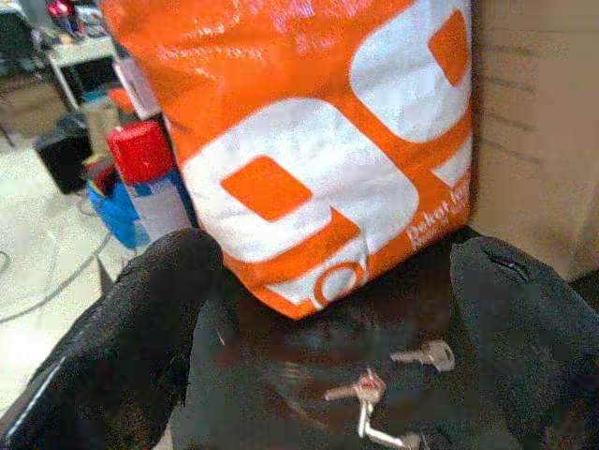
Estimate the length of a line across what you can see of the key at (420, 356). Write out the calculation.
Actual size: about 5.1 cm
Edge pixels: (390, 356), (453, 356)
Apparent size = 453 - 390 = 63 px
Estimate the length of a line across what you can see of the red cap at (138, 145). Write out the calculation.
Actual size: about 6.4 cm
Edge pixels: (130, 123), (151, 180)
Apparent size = sqrt((151 - 130)^2 + (180 - 123)^2) = 61 px
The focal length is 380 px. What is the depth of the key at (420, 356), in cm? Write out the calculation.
Depth = focal length * actual size / apparent size = 380 * 5.1 / 63 = 30.8 cm
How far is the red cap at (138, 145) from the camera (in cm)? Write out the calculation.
Depth = focal length * actual size / apparent size = 380 * 6.4 / 61 = 39.9 cm
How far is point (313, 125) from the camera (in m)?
0.292
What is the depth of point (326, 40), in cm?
26.5
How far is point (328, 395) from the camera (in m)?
0.312
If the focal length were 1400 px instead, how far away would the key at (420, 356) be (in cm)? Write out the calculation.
Depth = focal length * actual size / apparent size = 1400 * 5.1 / 63 = 113.3 cm
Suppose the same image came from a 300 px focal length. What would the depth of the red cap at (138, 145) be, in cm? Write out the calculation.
Depth = focal length * actual size / apparent size = 300 * 6.4 / 61 = 31.5 cm
